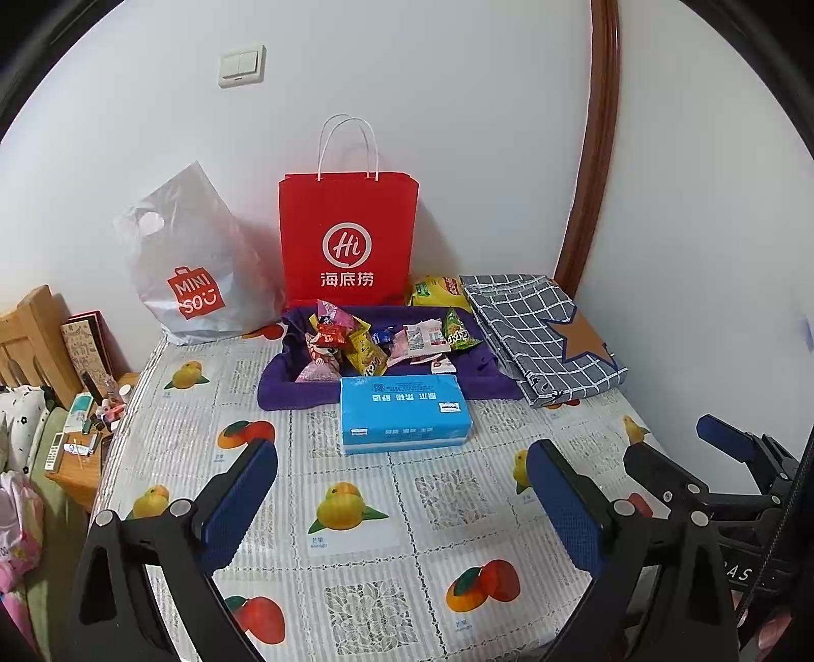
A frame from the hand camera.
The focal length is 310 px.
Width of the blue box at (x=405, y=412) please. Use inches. Approx. 3.7 in
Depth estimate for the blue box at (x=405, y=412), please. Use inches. Approx. 14.2 in
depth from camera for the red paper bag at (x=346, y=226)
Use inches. Approx. 19.1 in
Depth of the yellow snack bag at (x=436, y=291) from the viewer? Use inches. Approx. 25.1 in
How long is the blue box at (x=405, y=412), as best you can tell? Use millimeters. Approx. 152 mm
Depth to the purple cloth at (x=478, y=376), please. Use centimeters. Approx. 49.1 cm
